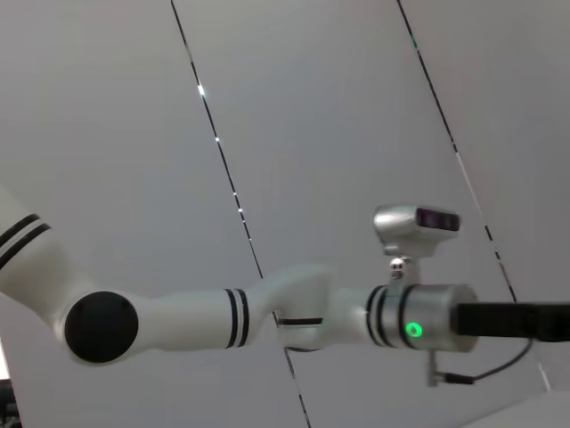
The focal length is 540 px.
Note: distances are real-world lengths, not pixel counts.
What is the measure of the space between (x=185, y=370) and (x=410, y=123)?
57.6 cm

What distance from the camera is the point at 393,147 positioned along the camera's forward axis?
0.97m

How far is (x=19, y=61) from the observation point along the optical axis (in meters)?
0.92

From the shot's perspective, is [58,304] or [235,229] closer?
[58,304]

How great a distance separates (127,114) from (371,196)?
1.456ft

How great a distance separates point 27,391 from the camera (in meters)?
0.84

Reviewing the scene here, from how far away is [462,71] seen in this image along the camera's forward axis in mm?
904

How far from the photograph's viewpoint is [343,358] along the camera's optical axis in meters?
0.91

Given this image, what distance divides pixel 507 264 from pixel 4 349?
0.83 metres

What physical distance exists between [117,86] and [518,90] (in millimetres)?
644

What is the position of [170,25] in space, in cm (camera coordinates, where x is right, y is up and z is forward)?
(-21.2, 33.5, 95.8)

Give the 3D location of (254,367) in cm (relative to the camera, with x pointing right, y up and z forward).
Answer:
(-6.1, -25.3, 89.6)

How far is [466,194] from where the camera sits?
96.7 cm

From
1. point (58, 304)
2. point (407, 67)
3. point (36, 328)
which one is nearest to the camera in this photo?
point (58, 304)

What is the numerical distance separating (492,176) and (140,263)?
602mm

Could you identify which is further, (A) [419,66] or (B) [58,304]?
(A) [419,66]

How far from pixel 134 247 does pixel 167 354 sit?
0.600 feet

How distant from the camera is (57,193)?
886 mm

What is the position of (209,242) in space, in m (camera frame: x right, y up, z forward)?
(-0.137, -0.045, 0.909)

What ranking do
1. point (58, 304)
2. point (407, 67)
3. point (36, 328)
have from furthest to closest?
point (407, 67)
point (36, 328)
point (58, 304)

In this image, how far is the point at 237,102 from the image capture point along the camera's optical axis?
951 millimetres

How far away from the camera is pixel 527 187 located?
834 mm
